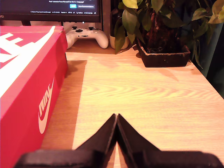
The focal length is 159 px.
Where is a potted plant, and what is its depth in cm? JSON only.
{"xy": [162, 58], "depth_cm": 42.6}
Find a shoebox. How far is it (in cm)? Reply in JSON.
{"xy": [28, 81], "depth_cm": 20.3}
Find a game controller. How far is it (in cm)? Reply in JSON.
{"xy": [87, 34], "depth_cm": 54.6}
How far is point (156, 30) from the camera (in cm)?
45.1
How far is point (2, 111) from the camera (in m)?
0.157
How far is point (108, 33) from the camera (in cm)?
55.8
